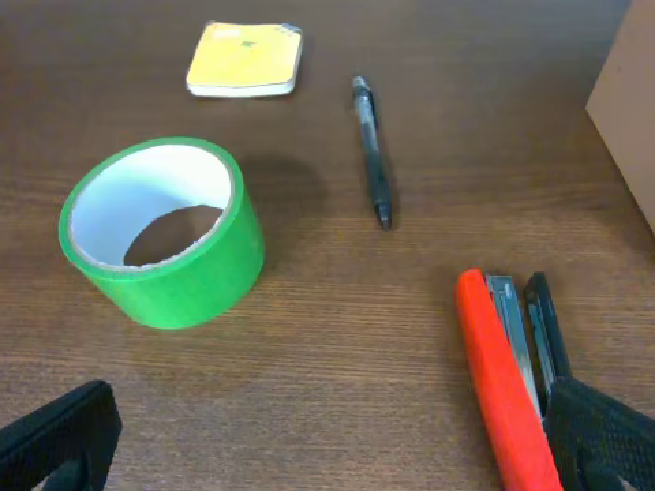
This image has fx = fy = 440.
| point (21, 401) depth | 8.4 inches |
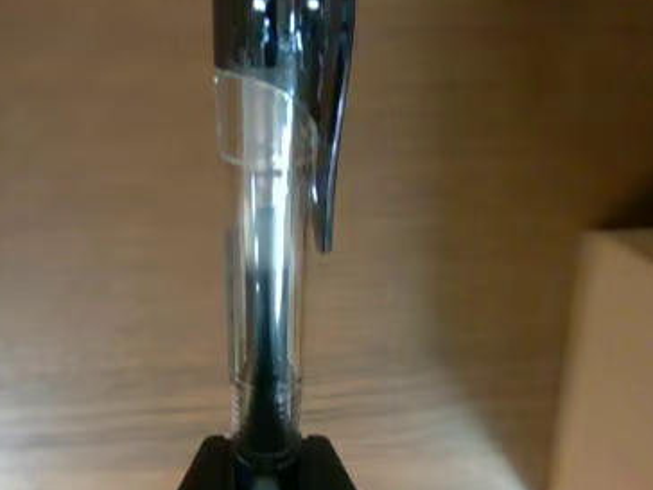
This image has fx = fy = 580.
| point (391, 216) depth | 8.3 inches |
